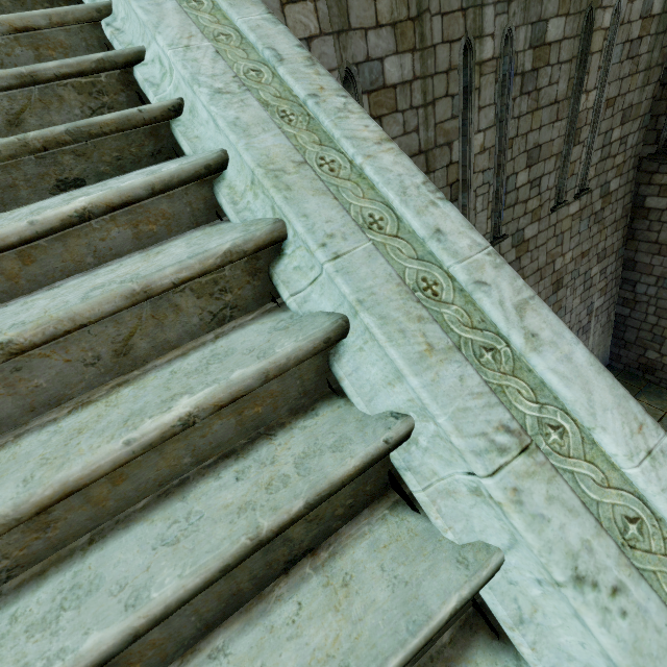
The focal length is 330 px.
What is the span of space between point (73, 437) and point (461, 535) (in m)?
1.06

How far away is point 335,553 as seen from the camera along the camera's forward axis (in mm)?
943

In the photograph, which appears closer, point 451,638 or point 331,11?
point 451,638

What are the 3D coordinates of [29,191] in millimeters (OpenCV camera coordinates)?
(-1128, -528, 1238)

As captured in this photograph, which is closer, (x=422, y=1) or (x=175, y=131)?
(x=175, y=131)

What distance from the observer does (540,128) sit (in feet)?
21.9

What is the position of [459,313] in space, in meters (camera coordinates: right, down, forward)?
(0.39, -0.06, 1.03)

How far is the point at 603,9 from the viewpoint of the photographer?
6.28 m

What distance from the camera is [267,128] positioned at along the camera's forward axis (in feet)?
3.90

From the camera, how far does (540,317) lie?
102cm

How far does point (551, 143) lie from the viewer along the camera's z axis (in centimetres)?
703

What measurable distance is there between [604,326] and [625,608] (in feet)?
45.9

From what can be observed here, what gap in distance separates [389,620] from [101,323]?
3.61 ft

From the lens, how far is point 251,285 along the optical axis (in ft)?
3.83

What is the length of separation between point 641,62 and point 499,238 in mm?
5270

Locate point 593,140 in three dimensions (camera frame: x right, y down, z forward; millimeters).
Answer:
(6073, -4515, 7789)

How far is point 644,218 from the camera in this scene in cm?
980

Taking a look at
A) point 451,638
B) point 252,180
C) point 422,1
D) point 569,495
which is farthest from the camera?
point 422,1

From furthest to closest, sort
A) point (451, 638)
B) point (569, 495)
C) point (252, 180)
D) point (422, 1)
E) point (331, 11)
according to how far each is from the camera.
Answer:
1. point (422, 1)
2. point (331, 11)
3. point (252, 180)
4. point (451, 638)
5. point (569, 495)

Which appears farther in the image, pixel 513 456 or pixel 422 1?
pixel 422 1

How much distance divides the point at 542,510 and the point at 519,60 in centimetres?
754

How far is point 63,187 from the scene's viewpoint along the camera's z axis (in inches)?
50.5

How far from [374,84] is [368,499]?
5.26 meters
